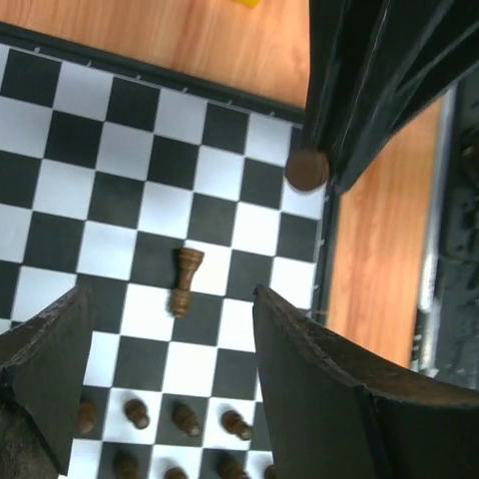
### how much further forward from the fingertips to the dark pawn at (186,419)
0.9 centimeters

